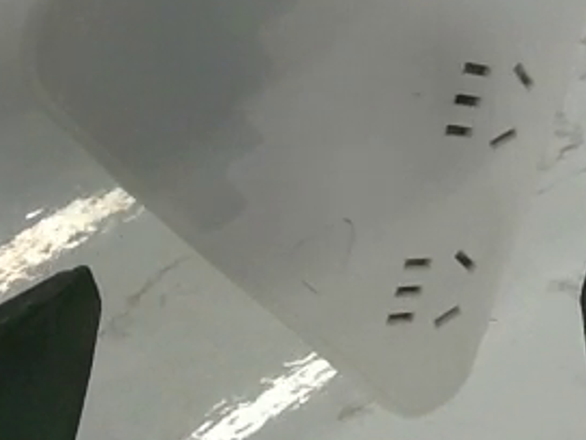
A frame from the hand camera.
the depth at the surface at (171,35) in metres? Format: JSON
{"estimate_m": 0.130}
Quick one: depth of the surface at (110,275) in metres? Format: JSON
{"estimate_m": 0.191}
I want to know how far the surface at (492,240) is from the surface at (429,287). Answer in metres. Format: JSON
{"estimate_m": 0.018}
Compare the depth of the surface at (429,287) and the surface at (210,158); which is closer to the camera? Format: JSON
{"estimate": "surface at (210,158)"}
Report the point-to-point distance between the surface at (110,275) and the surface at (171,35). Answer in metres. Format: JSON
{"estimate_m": 0.076}
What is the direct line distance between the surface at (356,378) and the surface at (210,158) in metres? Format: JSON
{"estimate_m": 0.066}
